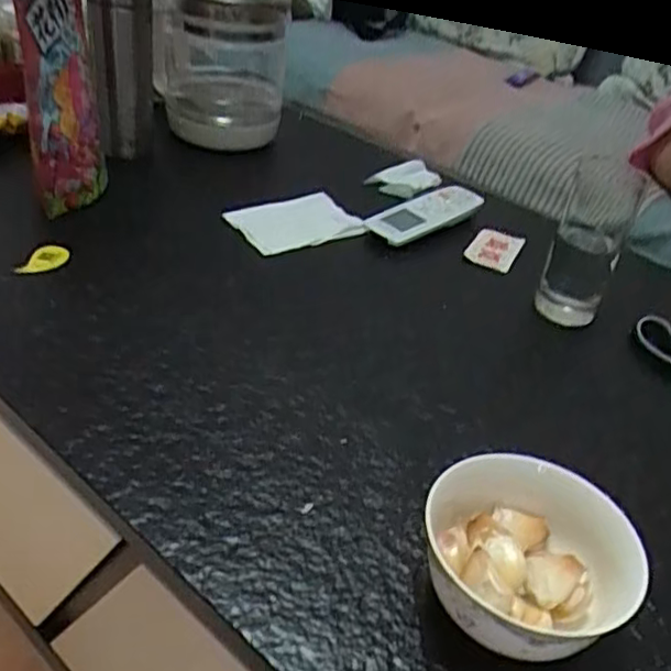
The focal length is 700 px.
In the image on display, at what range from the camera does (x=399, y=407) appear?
519mm

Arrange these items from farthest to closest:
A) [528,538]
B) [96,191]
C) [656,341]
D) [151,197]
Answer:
[151,197] > [96,191] > [656,341] > [528,538]

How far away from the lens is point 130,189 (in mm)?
855

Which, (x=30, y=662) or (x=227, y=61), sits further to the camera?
(x=227, y=61)

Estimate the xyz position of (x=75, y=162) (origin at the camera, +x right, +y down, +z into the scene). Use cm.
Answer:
(-25.6, -17.1, 68.7)

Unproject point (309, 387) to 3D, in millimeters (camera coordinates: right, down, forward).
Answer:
(-19, 39, 520)

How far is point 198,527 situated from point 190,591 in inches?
1.60

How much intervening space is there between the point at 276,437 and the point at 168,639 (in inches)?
12.76

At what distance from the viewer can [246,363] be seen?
541 millimetres

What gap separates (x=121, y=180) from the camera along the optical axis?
0.828m

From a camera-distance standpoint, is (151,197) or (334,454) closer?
(334,454)

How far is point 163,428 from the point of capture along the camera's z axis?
1.521 feet

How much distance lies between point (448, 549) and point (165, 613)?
405 mm

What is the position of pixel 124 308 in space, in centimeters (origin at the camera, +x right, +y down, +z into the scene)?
(-17.2, -2.2, 56.8)

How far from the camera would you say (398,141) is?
1449 mm

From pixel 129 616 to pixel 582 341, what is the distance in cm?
50.1

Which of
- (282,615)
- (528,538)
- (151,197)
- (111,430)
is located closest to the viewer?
(282,615)

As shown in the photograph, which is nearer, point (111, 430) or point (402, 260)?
point (111, 430)

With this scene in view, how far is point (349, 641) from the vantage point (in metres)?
0.362

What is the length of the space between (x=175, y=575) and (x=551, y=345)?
0.401 meters

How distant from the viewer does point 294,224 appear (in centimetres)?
84.1

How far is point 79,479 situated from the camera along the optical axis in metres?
0.428

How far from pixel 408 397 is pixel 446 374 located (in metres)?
0.055
